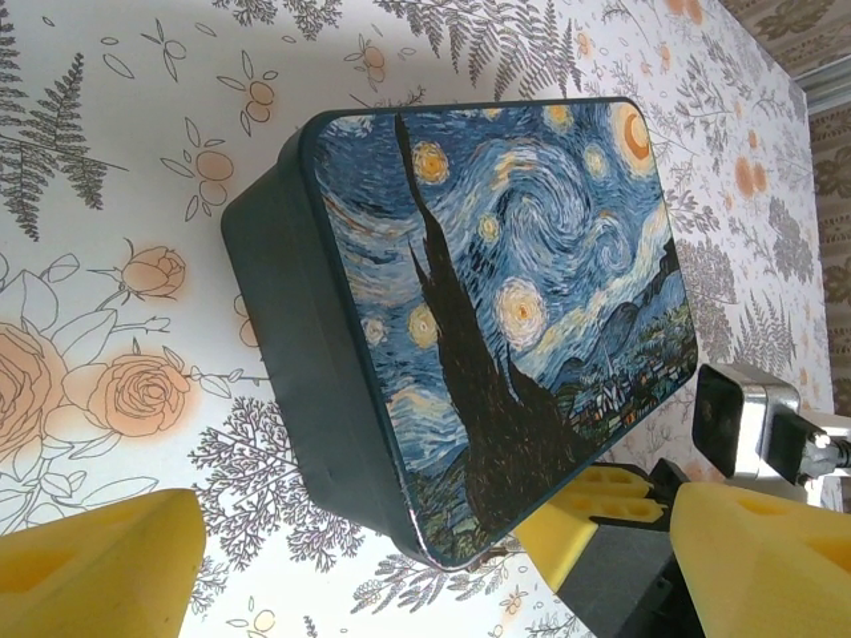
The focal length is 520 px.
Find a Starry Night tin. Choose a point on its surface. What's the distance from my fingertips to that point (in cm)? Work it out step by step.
Where the fingertips would meet: at (440, 509), depth ~ 9.4 cm
Starry Night tin: at (459, 275), depth ~ 15.2 cm
Ahead = object depth - fingertip depth = 15.2 - 9.4 = 5.8 cm
Right of the fingertips ~ 0.7 cm
Down from the fingertips ~ -4.7 cm
Distance = sqrt(ahead**2 + right**2 + down**2) = sqrt(5.8**2 + 0.7**2 + (-4.7)**2) = 7.5 cm
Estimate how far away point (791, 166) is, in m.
0.58
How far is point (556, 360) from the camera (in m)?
0.18
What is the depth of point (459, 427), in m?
0.15
